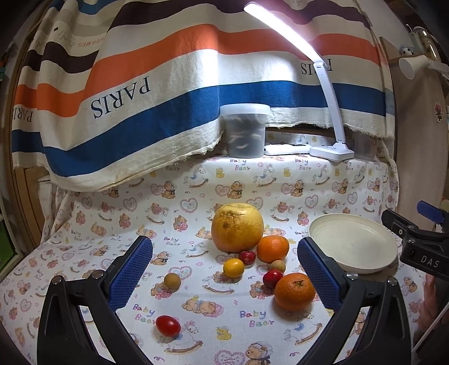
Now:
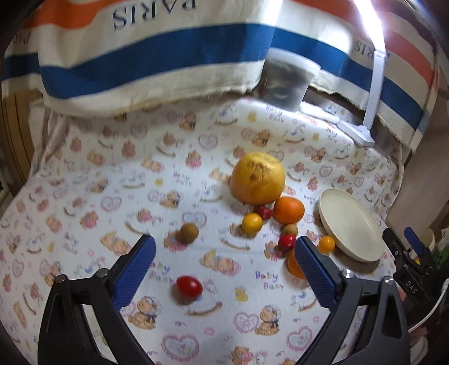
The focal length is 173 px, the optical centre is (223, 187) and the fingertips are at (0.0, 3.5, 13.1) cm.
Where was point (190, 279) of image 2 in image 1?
[168, 318]
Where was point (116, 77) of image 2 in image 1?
[102, 158]
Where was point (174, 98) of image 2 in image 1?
[148, 170]
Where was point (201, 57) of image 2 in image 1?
[161, 132]
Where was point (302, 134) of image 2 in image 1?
[272, 174]
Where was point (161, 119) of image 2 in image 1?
[146, 192]
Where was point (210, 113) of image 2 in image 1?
[184, 179]
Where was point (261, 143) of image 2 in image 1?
[236, 195]
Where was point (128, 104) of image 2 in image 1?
[115, 180]
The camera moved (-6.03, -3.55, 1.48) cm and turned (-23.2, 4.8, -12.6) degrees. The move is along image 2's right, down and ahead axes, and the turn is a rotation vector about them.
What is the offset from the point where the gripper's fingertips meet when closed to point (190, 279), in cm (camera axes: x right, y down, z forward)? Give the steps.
In image 1: (168, 318)
Lens distortion: too large to triangulate
Depth ≈ 15.4 cm
Right of the camera ≈ -3.3 cm
Down from the camera ≈ 9.2 cm
From the fingertips = (right, down, depth) - fingertips = (-3.3, 9.2, 15.4) - (0.0, 3.5, 13.1) = (-3.3, 5.7, 2.3) cm
Is that point where the fingertips would close? no
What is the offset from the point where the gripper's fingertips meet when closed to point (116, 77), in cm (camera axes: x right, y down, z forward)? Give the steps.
In image 1: (102, 158)
Lens distortion: noticeable, but triangulation still works here
Without the rotation = (102, 158) rotated by (23.2, -4.8, 12.6) degrees = (69, 32)
Shift in x = 69 - 116 = -47 px
Pixels from centre = 69 - 223 = -154 px
Depth = (focal length * move right - pixels from centre * move ahead) / shift = (173 * (-6.03) - (-154) * 1.48) / (-47) = (-1043.19 - (-227.92)) / (-47) = -815.27 / (-47) = 17.3 cm
Right of the camera ≈ -15.3 cm
Down from the camera ≈ -15.6 cm
From the fingertips = (right, down, depth) - fingertips = (-15.3, -15.6, 17.3) - (0.0, 3.5, 13.1) = (-15.3, -19.1, 4.2) cm
Is that point where the fingertips would close? no
